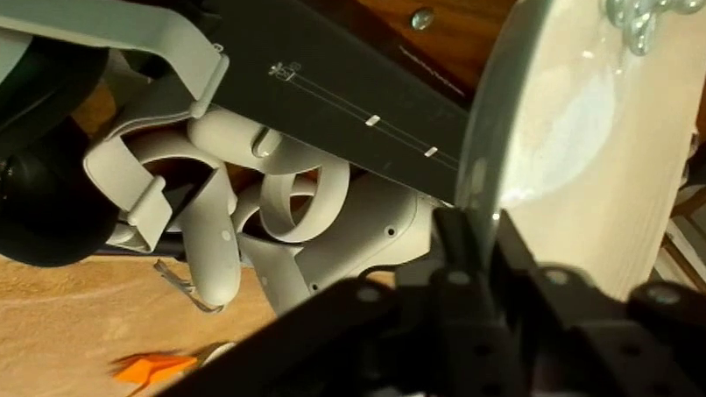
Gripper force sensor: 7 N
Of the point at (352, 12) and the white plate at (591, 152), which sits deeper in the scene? the point at (352, 12)
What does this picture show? It shows a robot gripper close to a glossy pale object, with white VR gear and a black panel on a wooden surface.
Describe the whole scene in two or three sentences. A cluttered wooden surface holds a white VR headset with its ringed controllers, next to a long black panel with white markings. A glossy, pale curved object fills much of the right side, and the dark gripper reaches in from the bottom. A small bright orange item lies on the wood at the lower left.
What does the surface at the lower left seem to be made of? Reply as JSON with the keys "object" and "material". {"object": "surface at the lower left", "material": "wood"}
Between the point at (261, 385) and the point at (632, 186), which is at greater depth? the point at (632, 186)
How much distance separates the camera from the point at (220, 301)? about 18.5 inches
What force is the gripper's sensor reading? 7 N
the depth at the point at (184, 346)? about 32.1 inches
